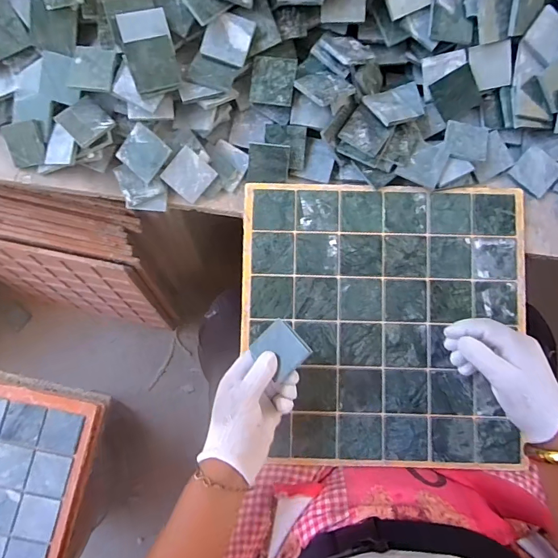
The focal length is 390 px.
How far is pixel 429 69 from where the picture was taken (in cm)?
46.2

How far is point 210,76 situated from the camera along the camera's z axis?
44.2 centimetres

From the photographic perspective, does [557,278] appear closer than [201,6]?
No

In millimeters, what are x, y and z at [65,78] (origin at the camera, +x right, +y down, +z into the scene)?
(-244, -230, 451)

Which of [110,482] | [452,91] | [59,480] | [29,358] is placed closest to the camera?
[452,91]

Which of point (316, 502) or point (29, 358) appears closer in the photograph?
point (316, 502)

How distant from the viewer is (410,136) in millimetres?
461

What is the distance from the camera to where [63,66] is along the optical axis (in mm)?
448

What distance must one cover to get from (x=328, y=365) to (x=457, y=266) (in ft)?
0.629

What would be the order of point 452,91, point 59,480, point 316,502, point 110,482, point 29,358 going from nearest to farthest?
1. point 316,502
2. point 452,91
3. point 59,480
4. point 110,482
5. point 29,358

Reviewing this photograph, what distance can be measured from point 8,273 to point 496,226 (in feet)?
2.837

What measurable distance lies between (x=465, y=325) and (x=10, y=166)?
58.3cm

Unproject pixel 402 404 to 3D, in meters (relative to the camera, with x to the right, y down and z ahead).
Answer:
(0.141, 0.144, 0.452)

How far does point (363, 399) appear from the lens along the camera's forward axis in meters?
0.453

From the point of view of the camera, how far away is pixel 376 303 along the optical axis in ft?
1.520

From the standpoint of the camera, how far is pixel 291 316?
464 millimetres

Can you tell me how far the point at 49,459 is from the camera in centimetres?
52.6

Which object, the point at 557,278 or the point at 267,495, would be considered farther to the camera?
the point at 557,278

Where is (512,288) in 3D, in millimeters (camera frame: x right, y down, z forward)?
(276, 11, 466)

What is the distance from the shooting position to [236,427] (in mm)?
356

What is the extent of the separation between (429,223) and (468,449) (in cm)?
26.3

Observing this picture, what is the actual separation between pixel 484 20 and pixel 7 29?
20.95 inches

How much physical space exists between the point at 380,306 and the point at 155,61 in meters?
0.368
